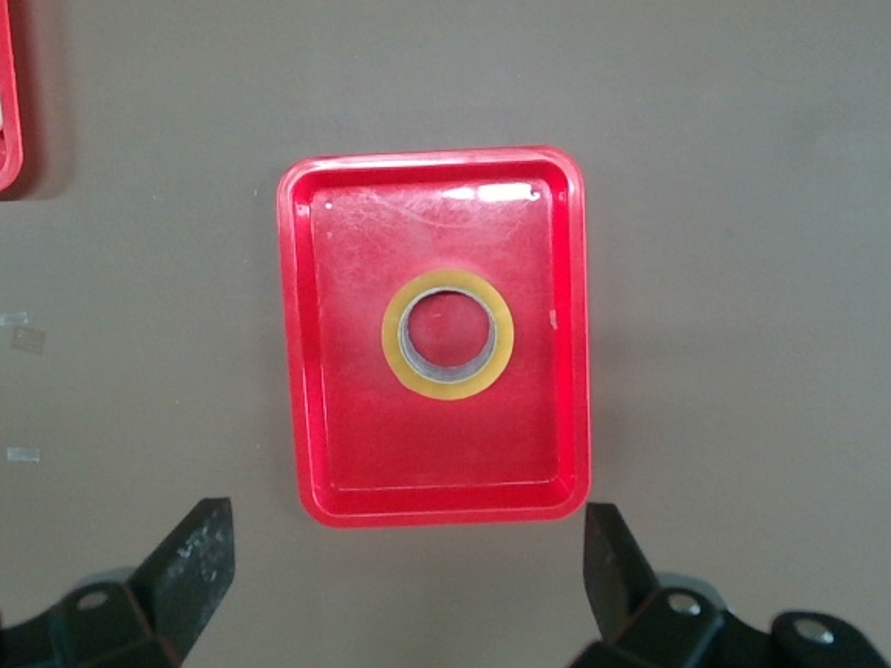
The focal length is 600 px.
**Would a sleeve tailored to the tape be too loose on the red tray near [438, 443]?**
no

**If you wanted to hide one of these under the other, which would go underneath, the red tray near [438, 443] or the tape?**
the tape

